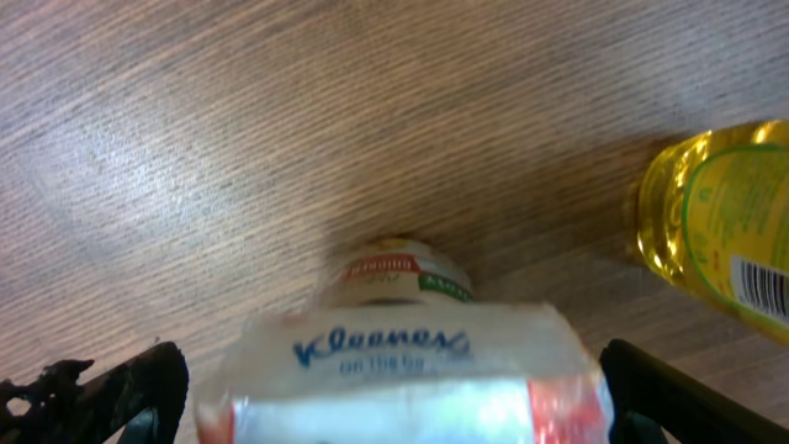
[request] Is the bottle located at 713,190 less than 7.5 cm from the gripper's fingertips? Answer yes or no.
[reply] No.
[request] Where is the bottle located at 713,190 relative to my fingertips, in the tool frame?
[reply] Right: 9.5 cm; up: 2.9 cm; forward: 3.9 cm.
